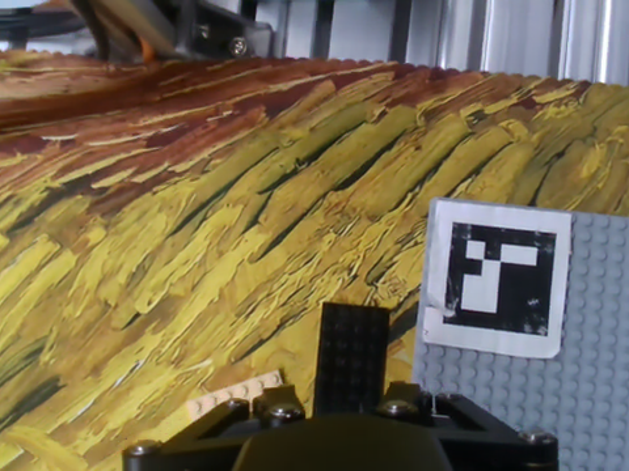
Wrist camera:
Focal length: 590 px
Q1. Range to point column 459, row 356? Answer in m. Just the number.
A1. 0.283

Q2. Give me the range from the camera to point column 219, row 83. Answer in m. Just the number.
A2. 0.299

Q3. Along the viewing direction, how far away is point column 305, row 211? Answer in m. Just the number.
A3. 0.297

Q4. Depth to point column 494, row 118, please. Answer in m. Just the number.
A4. 0.289

Q5. Please tell me the depth of point column 488, row 186 as seen from the camera. Answer in m. Just the number.
A5. 0.288

Q6. Less than 0.17 m from the camera: is that where point column 235, row 339 is?
A6. No.

Q7. Camera-to-point column 540, row 287 range? Answer in m. Just the number.
A7. 0.279

Q8. Checking: how far is point column 459, row 356 from point column 235, row 339? Answer in m. Just the number.
A8. 0.110

